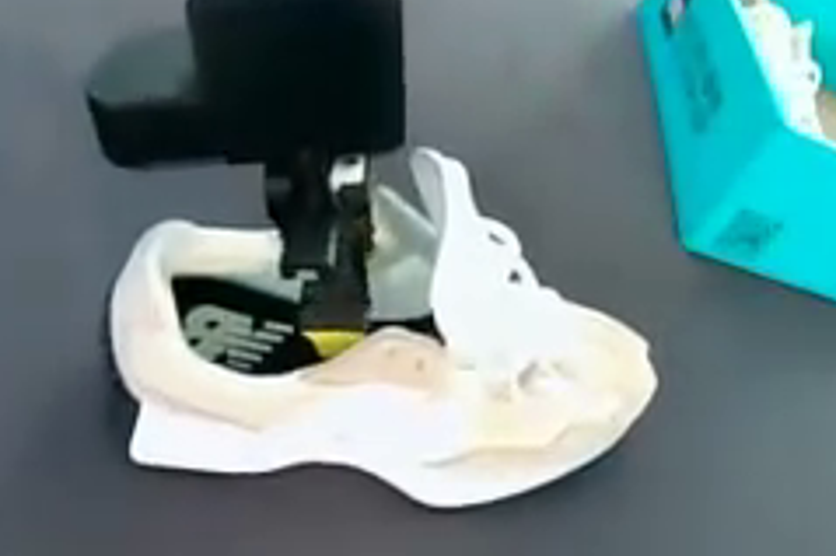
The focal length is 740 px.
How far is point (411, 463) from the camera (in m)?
0.361
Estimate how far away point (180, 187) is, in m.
0.448
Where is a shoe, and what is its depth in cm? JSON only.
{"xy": [484, 407], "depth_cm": 34.4}
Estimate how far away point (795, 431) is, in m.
0.468
